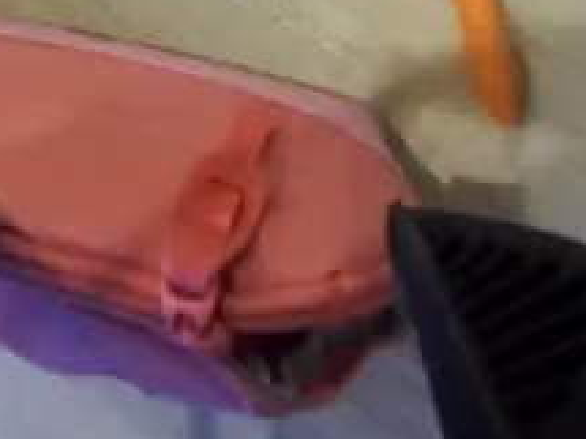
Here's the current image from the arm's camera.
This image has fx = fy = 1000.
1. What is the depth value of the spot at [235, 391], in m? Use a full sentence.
In this image, the depth of the spot at [235, 391] is roughly 0.214 metres.
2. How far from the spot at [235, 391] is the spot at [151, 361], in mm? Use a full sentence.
The spot at [151, 361] and the spot at [235, 391] sit about 19 millimetres from each other.
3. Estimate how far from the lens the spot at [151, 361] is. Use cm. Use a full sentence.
From the lens, the spot at [151, 361] is about 21.7 centimetres away.
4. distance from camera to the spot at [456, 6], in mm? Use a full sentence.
Looking through the camera, the spot at [456, 6] is about 267 millimetres away.
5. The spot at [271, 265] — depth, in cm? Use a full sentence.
Along the camera's viewing axis, the spot at [271, 265] is 20.9 centimetres out.
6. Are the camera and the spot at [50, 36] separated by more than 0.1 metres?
Yes
